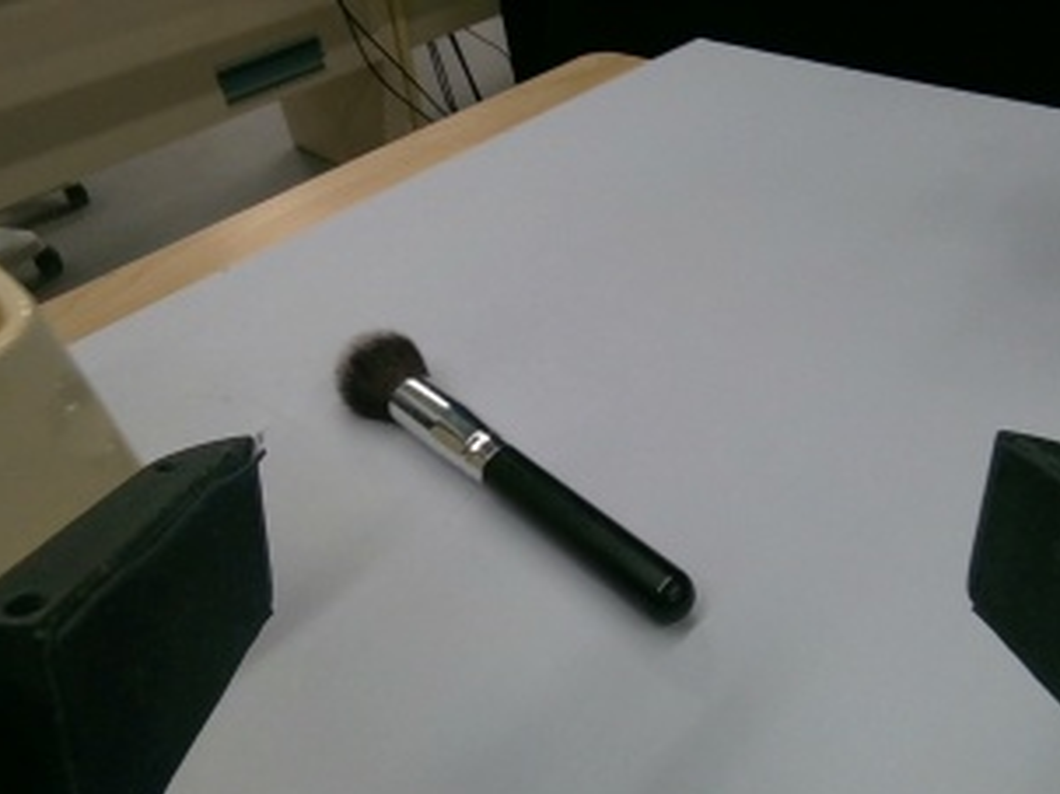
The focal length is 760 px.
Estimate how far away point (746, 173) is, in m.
0.412
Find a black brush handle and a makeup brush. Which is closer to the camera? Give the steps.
Black brush handle: at (645, 578), depth ≈ 21.4 cm
Makeup brush: at (390, 393), depth ≈ 28.0 cm
Depths: 21.4 < 28.0
Closer to the camera: black brush handle
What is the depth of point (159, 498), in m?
0.078
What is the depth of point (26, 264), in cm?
168.3
